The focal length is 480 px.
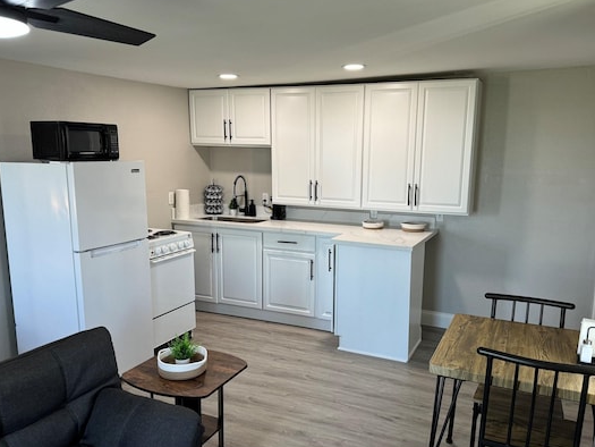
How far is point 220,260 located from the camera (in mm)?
4819

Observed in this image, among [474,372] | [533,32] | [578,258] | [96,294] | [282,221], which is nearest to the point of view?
[474,372]

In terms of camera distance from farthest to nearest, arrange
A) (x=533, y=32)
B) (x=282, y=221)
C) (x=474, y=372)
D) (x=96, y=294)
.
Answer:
(x=282, y=221), (x=96, y=294), (x=533, y=32), (x=474, y=372)

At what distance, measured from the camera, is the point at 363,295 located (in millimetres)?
3896

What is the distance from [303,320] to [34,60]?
3.02 metres

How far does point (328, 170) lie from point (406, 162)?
2.47ft

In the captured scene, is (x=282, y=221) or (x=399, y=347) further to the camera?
(x=282, y=221)

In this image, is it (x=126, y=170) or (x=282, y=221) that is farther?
(x=282, y=221)

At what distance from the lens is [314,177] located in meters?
4.58

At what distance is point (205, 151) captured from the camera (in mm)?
5414

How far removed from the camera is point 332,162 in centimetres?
447

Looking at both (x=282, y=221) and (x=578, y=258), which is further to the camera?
(x=282, y=221)

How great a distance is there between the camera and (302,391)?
3.36 metres

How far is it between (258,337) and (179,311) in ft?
2.47

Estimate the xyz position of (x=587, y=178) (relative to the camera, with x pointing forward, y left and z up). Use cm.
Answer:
(382, -239, 37)

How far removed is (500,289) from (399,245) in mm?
1252

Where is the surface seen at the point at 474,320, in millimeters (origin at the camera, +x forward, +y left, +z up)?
(2544, -970, -532)

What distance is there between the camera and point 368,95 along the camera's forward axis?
420cm

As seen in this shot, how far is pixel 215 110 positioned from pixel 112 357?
3.27m

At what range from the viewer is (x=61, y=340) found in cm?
212

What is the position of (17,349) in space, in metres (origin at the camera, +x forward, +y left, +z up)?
(3.57, 2.05, -0.93)

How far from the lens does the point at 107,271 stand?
3347 millimetres

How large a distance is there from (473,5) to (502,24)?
0.41 metres
